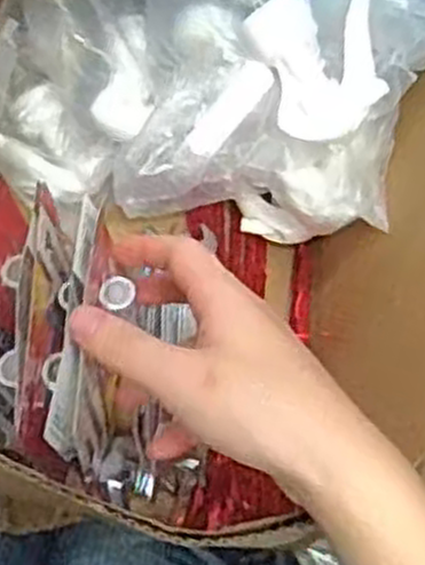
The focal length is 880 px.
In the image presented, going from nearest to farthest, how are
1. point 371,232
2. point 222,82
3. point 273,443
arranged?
1. point 273,443
2. point 222,82
3. point 371,232

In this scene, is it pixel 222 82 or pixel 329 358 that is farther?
pixel 329 358

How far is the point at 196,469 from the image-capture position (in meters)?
0.421

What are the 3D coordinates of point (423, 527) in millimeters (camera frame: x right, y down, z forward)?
(66, 77, 294)

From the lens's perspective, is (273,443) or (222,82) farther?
(222,82)

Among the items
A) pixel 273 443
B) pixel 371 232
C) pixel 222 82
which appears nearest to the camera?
pixel 273 443

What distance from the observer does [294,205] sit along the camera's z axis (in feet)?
1.422

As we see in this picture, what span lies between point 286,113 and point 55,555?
0.252 m

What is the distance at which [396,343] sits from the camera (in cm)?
39.8

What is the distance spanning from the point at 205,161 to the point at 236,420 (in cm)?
14.2

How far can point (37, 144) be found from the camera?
1.530 ft

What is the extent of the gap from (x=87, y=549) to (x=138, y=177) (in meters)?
0.187

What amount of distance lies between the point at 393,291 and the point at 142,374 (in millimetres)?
140

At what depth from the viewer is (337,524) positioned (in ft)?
0.977

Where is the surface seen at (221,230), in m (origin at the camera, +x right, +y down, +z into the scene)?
(0.005, -0.030, 0.493)

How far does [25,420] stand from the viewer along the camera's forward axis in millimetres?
365

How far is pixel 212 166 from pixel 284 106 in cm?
4.4

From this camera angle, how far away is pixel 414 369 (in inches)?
15.00

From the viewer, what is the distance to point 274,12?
37.4 cm

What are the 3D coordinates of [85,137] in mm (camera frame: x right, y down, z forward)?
(-66, -75, 449)

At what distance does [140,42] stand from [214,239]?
112 millimetres

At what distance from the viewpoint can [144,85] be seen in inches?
17.29

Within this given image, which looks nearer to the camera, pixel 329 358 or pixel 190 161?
pixel 190 161
